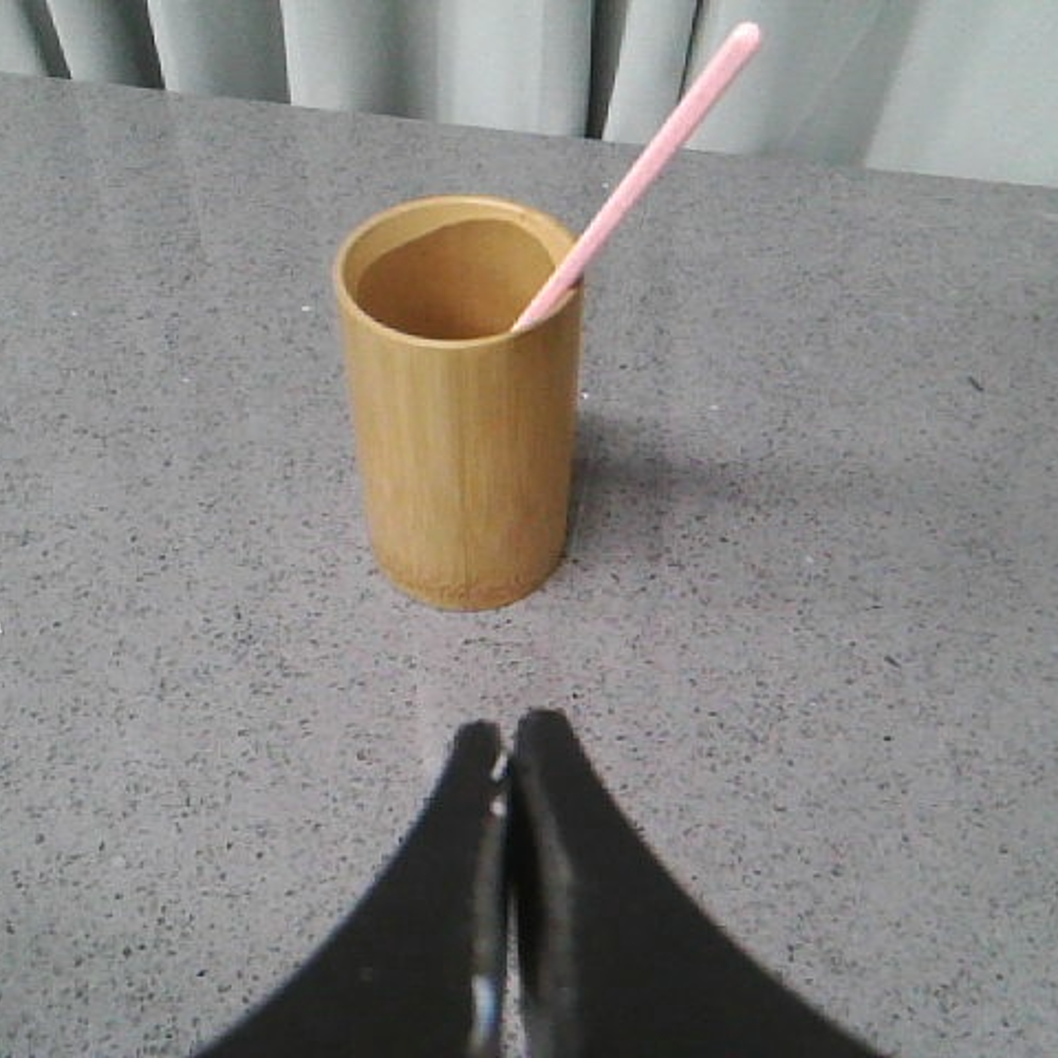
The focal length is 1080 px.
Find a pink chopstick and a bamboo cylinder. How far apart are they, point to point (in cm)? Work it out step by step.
Pink chopstick: at (741, 45), depth ~ 27.0 cm
Bamboo cylinder: at (461, 402), depth ~ 32.9 cm
Gap across the image ~ 10.9 cm
Depth gap = 32.9 - 27.0 = 5.9 cm
Straight-line distance = sqrt(gap across the image**2 + depth gap**2) = sqrt(10.9**2 + 5.9**2) = 12.4 cm
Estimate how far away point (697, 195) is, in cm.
61.9
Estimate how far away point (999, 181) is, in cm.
64.7
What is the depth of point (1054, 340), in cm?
53.3
